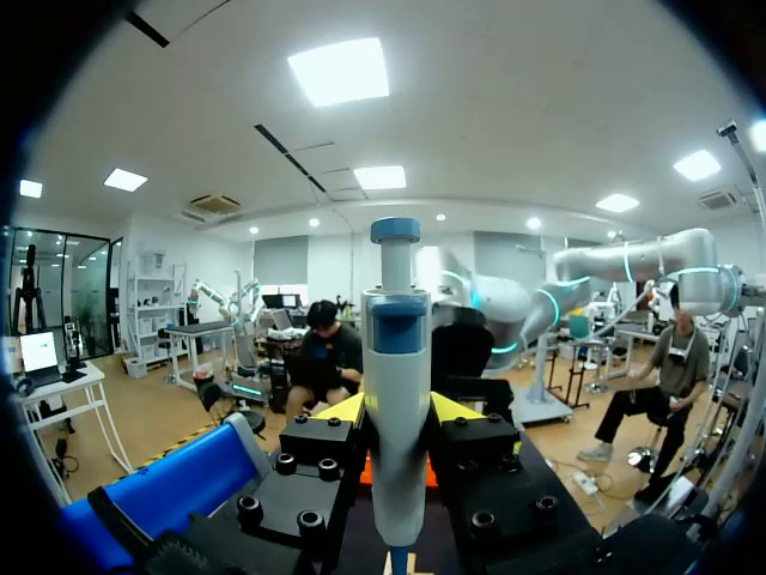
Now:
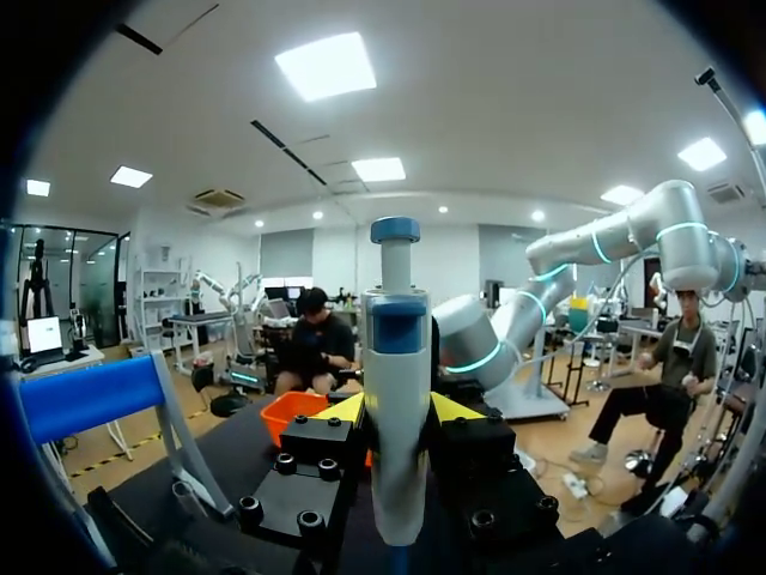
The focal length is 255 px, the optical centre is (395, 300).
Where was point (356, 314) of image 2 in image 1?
[354, 322]
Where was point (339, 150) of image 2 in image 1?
[342, 157]
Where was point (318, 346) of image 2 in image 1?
[330, 360]
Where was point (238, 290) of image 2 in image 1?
[237, 299]
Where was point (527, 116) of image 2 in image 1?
[532, 129]
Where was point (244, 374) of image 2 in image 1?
[247, 387]
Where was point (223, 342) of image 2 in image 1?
[218, 351]
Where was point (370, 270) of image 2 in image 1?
[365, 278]
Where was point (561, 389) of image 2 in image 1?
[563, 393]
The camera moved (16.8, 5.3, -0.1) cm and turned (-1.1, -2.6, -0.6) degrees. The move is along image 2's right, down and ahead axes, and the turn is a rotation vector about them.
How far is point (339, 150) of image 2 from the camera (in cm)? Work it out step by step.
Same point in image 1: (342, 157)
Lens distortion: too large to triangulate
Depth ≈ 240.3 cm
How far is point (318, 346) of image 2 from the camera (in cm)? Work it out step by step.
Same point in image 1: (330, 360)
Lens distortion: small
With the camera's turn undone = (330, 360) rotated by (1.1, 2.6, 0.6) degrees = (342, 354)
Disparity in x = 342 − 318 = 24 px
Pixels from centre = 342 − 395 = -53 px
Depth = (focal length × move right − pixels from centre × move ahead) ÷ disparity = (255 × 16.8 − (-53) × (-0.1)) ÷ 24 = (4284 − 5.3) ÷ 24 = 4278.7 ÷ 24 = 178.3 cm
